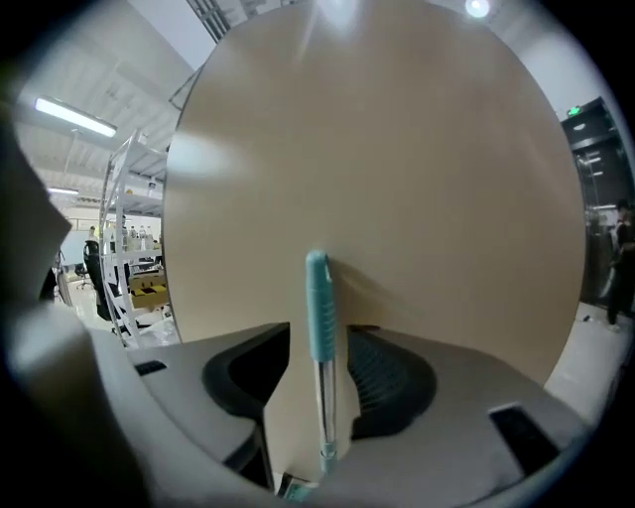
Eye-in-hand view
distance camera the teal grip located at 317,299
Measure in inches. Number only.
5.1

How far is pixel 338,323 from where the picture was taken, in inches? Number only.
5.4

distance camera pixel 430,173
Measure in inches. Number only.
4.5

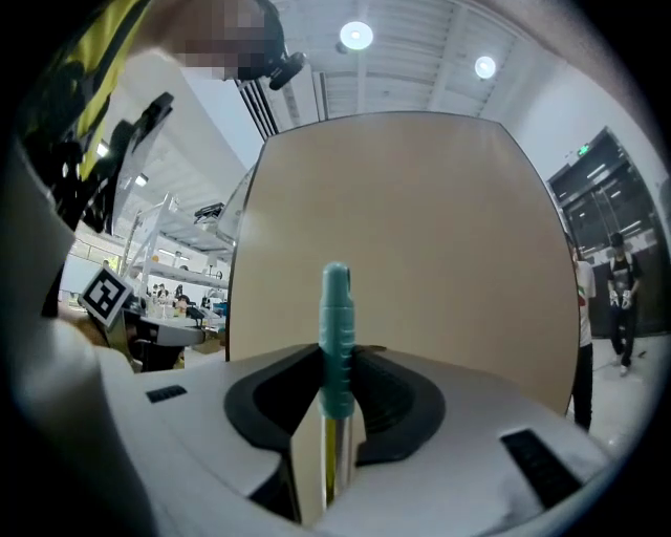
distance camera the tall brown panel located at 408,232
Measure in inches. Number only.
11.0

How far is pixel 394,202 from where the picture was taken, in inches? Number only.
11.8

distance camera pixel 450,248
Measure in inches. Number only.
10.1

